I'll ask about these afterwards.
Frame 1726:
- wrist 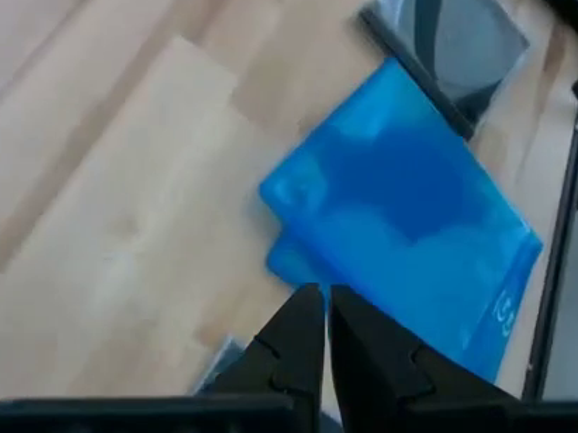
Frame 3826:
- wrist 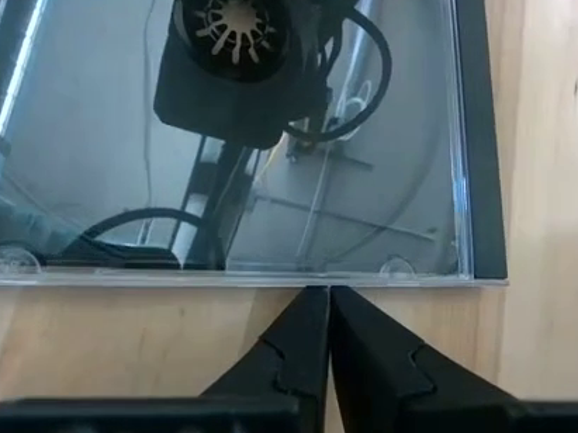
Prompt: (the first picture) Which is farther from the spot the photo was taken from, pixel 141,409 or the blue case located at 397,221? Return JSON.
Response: {"answer": "blue case located at 397,221"}

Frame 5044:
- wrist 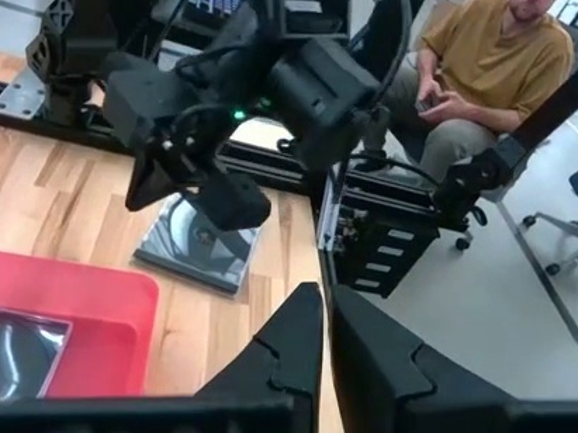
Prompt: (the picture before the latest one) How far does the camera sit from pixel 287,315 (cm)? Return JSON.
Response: {"answer_cm": 8.5}

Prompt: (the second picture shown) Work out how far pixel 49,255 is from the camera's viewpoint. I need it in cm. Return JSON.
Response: {"answer_cm": 9.5}

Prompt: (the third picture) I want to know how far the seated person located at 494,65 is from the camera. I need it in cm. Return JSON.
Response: {"answer_cm": 172.0}

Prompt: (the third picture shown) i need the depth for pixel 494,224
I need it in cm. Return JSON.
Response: {"answer_cm": 255.5}

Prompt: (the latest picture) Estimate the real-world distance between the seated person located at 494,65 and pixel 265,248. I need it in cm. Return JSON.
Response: {"answer_cm": 151.7}

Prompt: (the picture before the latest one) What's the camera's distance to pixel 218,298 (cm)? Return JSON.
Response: {"answer_cm": 10.7}

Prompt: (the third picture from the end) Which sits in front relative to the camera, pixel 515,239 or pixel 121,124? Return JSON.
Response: {"answer": "pixel 121,124"}

